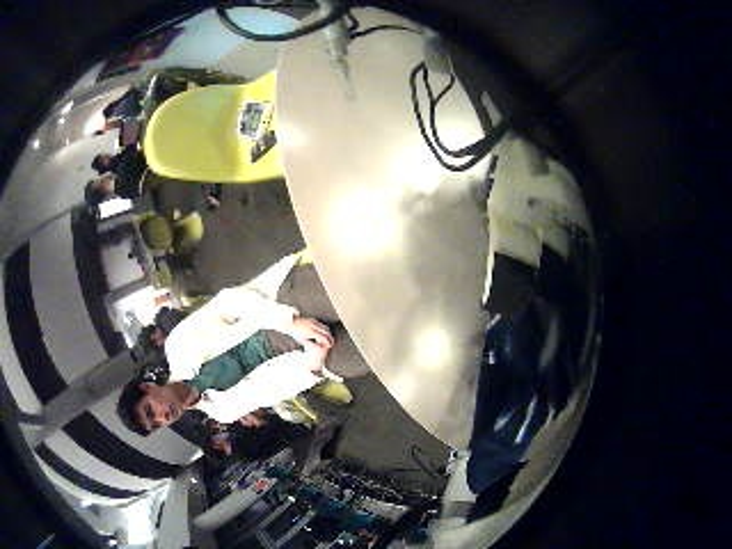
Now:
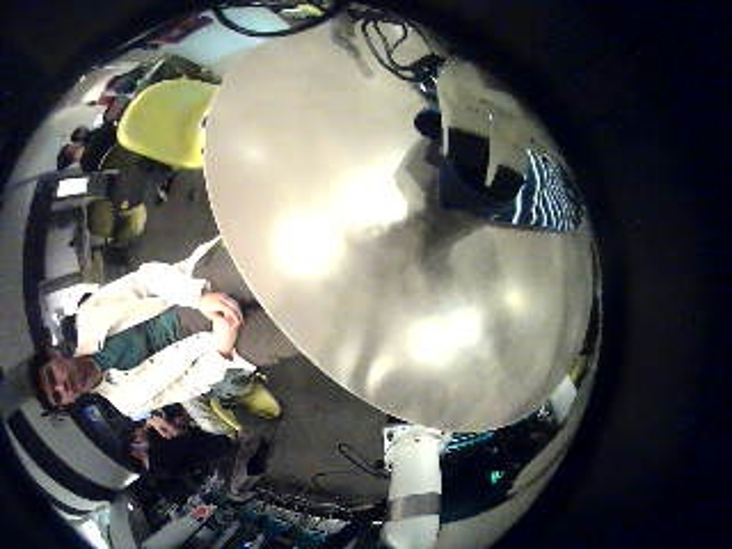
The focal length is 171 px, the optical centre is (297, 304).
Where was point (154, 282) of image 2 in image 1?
[240, 308]
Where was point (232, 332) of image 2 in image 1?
[322, 352]
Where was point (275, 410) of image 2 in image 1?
[347, 398]
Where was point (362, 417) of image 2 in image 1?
hidden
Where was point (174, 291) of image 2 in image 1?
[263, 317]
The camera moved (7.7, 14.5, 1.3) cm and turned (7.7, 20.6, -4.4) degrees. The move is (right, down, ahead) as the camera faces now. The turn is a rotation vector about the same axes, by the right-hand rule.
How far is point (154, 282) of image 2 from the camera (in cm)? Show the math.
Match in image 1: (240, 308)
Lens distortion: too large to triangulate
Depth by eye ≈ 47.3 cm
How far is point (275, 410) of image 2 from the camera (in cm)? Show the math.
Match in image 1: (347, 398)
Lens distortion: too large to triangulate
Depth by eye ≈ 136.3 cm
